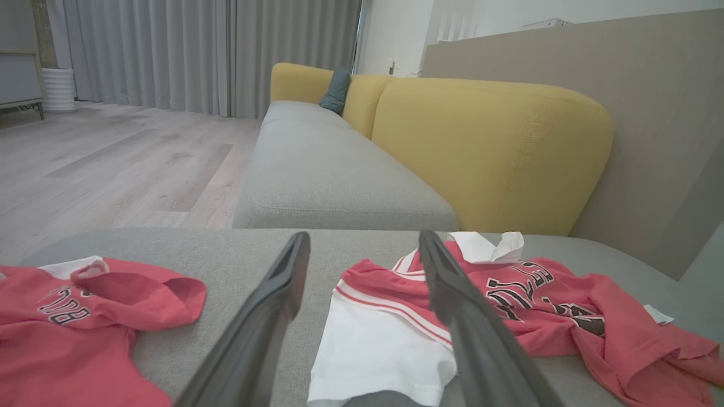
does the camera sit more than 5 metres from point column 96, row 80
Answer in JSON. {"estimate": false}
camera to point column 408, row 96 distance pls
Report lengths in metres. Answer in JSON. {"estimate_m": 1.196}
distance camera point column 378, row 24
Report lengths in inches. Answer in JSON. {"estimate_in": 102.2}
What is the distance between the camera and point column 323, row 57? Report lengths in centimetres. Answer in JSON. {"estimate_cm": 333.2}
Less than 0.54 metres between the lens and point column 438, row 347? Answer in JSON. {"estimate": true}
